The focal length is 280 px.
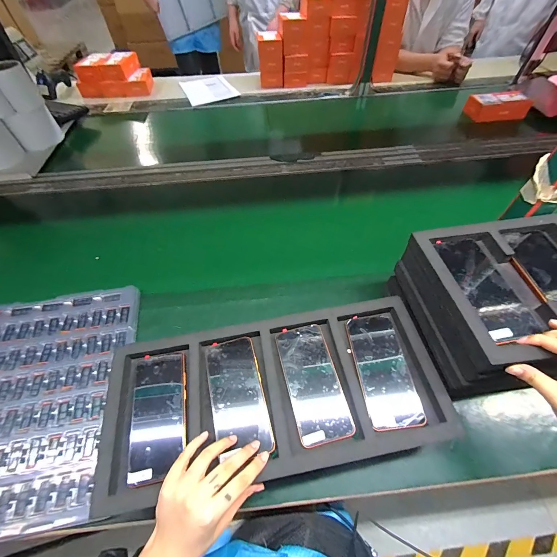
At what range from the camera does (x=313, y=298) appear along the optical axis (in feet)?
2.071

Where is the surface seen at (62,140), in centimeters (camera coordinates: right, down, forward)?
(-78.3, -49.9, 101.6)

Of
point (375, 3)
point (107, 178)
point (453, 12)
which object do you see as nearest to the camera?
point (107, 178)

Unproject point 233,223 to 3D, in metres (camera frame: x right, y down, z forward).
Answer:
(-0.258, -0.319, 1.616)

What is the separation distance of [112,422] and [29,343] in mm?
300

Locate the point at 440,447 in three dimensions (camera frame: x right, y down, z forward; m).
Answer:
(0.268, 0.279, 0.462)

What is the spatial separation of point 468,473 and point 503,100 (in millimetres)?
1263

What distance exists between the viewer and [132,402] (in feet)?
1.377

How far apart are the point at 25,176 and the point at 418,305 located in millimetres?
1260

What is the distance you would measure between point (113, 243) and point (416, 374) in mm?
1294

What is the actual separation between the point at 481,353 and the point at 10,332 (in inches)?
31.76

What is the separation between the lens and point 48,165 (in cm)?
100.7

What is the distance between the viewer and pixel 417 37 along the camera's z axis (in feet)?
4.507

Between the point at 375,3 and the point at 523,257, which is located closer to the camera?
the point at 523,257

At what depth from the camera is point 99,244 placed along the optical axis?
1208 millimetres

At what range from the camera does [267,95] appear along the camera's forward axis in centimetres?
123.8

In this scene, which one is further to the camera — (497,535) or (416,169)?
(416,169)

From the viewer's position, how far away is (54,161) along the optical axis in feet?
3.354

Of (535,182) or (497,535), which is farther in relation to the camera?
(497,535)

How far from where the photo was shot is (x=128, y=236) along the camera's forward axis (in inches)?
51.34

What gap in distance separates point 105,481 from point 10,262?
3.294 feet

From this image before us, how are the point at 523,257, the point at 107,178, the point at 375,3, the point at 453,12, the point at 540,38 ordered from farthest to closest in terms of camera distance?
1. the point at 453,12
2. the point at 540,38
3. the point at 375,3
4. the point at 107,178
5. the point at 523,257

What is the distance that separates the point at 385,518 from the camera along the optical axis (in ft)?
3.119
